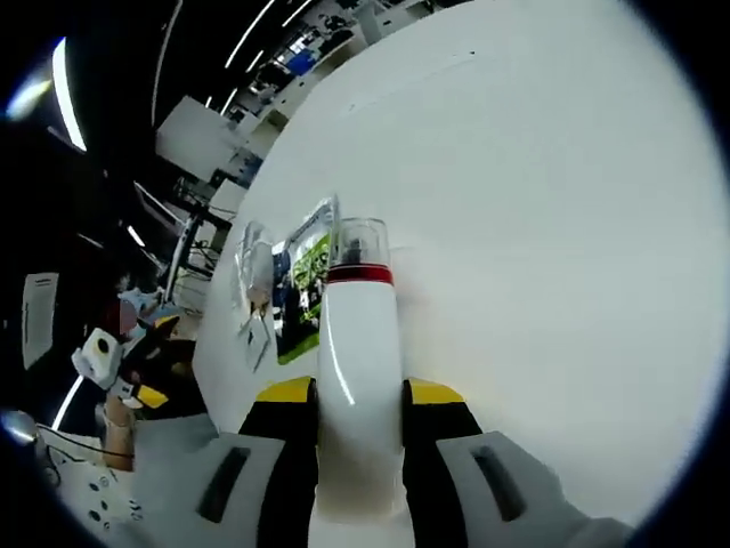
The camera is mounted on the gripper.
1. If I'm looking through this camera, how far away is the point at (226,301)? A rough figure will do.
0.42 m
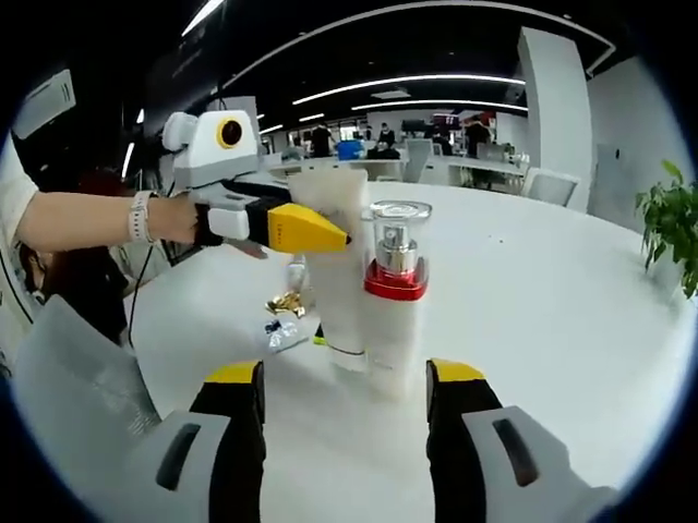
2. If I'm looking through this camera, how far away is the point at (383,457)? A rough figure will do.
0.14 m
